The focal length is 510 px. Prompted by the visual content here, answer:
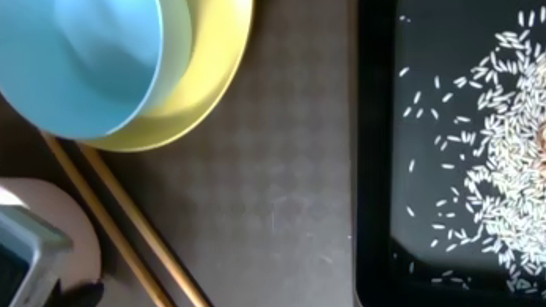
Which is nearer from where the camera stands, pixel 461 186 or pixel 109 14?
pixel 461 186

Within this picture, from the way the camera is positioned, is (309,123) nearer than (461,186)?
No

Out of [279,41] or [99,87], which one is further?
[99,87]

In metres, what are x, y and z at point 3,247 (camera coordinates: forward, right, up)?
(0.243, -0.117, -0.042)

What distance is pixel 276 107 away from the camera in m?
0.30

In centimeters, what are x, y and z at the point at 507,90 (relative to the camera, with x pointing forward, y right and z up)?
(24.3, 11.7, 3.2)

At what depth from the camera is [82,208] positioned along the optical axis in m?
0.37

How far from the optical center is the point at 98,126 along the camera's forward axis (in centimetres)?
30.5

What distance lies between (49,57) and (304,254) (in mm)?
194

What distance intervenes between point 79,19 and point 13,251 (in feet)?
0.52

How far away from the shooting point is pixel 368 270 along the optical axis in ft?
0.87

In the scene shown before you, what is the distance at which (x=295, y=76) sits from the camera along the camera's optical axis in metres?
0.29

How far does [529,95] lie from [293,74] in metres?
0.13

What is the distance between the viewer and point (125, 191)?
0.35 meters

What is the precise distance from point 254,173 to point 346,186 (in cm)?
5.8

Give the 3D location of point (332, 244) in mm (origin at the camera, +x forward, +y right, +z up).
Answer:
(298, 36, -54)

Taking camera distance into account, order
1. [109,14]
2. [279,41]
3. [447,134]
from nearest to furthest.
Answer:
1. [447,134]
2. [279,41]
3. [109,14]

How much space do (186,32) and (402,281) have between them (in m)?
0.18

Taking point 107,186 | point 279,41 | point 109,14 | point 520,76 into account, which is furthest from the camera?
point 107,186

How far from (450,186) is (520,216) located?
0.04 metres

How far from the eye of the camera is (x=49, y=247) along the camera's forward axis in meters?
0.24

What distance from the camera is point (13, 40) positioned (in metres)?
0.32

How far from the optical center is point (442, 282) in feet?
0.90
